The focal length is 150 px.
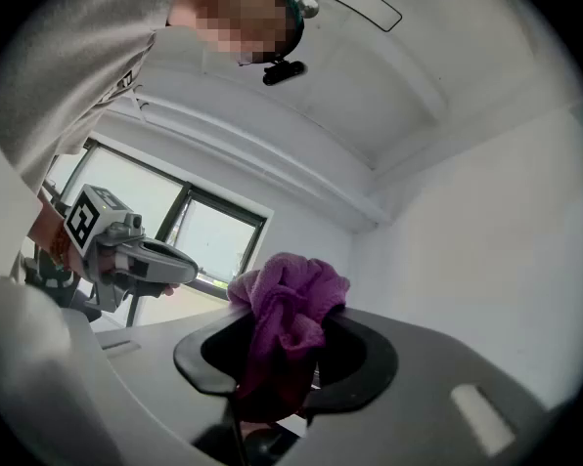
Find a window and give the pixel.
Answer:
(208,247)

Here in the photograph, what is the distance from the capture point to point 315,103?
4.685 feet

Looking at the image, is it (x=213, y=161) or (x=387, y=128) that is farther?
(x=387, y=128)

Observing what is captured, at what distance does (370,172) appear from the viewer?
1844 mm

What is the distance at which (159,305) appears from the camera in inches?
42.61

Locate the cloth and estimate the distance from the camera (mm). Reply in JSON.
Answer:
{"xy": [288, 302], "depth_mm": 84}

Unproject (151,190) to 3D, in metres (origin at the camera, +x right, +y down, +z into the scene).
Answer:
(-1.602, -0.486, 1.253)

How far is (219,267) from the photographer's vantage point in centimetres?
151.2

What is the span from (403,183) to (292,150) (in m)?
1.26

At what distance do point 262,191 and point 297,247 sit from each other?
64.4cm

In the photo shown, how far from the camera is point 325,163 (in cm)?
155.3

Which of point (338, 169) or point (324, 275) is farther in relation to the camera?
point (338, 169)

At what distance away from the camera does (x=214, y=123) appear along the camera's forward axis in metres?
0.96

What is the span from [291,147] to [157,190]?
158.0 centimetres

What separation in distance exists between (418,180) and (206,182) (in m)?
2.10

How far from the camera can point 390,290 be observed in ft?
3.65

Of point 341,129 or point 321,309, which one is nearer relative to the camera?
point 321,309

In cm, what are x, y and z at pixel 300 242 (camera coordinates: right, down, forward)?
(9.2, 9.6, 144.8)

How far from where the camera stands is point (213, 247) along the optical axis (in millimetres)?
1514
